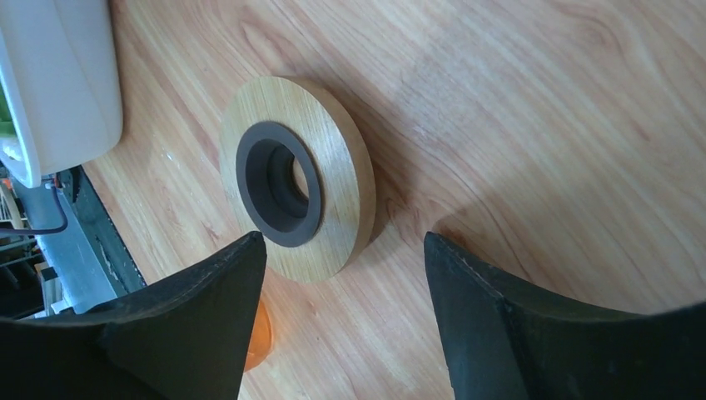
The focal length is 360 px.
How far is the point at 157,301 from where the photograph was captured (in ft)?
0.26

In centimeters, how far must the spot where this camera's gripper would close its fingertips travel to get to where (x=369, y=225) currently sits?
1.6

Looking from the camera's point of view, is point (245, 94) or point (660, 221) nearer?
point (660, 221)

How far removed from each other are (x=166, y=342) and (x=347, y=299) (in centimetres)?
13.7

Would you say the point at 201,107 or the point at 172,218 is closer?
the point at 201,107

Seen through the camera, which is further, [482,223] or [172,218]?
[172,218]

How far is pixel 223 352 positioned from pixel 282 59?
5.50 inches

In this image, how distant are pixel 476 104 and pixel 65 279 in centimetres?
95.1

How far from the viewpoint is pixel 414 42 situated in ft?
0.44

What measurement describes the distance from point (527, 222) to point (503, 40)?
62 millimetres

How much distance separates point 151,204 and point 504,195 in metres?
0.33

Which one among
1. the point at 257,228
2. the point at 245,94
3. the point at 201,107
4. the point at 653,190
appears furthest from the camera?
the point at 201,107

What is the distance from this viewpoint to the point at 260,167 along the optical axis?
18.5cm

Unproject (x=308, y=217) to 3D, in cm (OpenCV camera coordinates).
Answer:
(-1.8, 0.9, 16.1)

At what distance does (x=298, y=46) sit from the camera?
0.560ft

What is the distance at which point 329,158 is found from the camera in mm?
144

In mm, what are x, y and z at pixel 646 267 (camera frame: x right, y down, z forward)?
(89, 21, 106)

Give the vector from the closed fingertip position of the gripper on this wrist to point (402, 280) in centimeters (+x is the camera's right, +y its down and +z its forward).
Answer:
(3.1, 2.1, 1.9)

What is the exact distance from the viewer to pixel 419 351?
17.4 cm

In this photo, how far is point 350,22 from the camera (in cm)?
14.9

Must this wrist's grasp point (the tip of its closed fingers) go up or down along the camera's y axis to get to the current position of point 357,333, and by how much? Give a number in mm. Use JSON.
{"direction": "down", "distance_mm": 58}

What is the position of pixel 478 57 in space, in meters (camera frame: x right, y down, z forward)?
(0.044, -0.048, 0.121)

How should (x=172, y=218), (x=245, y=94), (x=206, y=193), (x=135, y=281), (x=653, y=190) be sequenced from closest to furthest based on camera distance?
1. (x=653, y=190)
2. (x=245, y=94)
3. (x=206, y=193)
4. (x=172, y=218)
5. (x=135, y=281)

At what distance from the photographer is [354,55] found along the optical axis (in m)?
0.15

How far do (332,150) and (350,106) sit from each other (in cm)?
3.0

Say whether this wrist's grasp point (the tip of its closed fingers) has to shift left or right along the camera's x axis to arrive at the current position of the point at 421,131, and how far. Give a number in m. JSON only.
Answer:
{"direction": "right", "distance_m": 0.035}

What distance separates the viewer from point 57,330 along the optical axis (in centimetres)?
4.4
